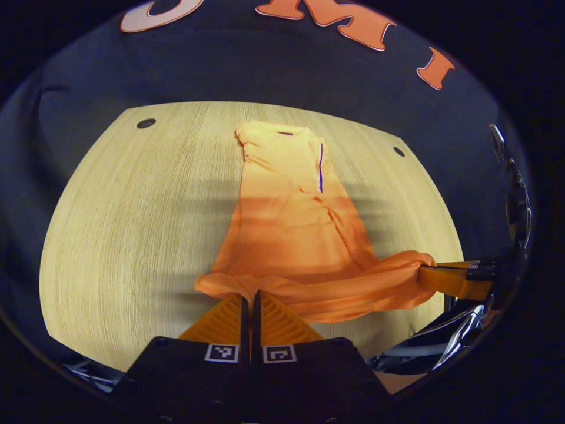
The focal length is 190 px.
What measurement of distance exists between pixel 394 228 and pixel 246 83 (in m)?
0.598

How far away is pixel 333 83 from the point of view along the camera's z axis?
451mm

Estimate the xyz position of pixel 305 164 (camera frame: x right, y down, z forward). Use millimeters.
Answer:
(51, -112, 385)

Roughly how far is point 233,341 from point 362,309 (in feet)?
0.540

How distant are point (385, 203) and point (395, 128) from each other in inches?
20.57

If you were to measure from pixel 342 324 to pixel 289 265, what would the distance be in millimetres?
134

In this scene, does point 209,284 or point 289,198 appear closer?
point 209,284

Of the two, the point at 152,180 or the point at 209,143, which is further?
the point at 209,143

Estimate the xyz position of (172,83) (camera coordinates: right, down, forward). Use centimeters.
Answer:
(-31.0, -46.1, 37.7)

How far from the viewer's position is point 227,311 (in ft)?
0.348

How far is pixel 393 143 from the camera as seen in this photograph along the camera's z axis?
62.8 centimetres

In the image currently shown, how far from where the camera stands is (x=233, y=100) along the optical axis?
50.6 cm

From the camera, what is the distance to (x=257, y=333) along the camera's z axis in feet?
0.278

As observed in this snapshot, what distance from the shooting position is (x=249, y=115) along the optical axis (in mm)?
484

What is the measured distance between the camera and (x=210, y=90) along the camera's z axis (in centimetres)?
44.4

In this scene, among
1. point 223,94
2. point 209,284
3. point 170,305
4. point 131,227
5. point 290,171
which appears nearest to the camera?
point 209,284

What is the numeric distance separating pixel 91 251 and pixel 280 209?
0.336m

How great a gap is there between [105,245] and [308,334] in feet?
1.028

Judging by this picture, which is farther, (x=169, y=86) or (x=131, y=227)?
(x=169, y=86)

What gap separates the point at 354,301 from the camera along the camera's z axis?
0.552 feet

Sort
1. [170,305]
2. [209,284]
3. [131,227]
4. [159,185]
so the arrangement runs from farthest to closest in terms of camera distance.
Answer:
[159,185] > [131,227] > [170,305] > [209,284]

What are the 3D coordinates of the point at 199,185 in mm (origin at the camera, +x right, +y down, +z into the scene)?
(-145, -55, 306)

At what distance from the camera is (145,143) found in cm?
33.3
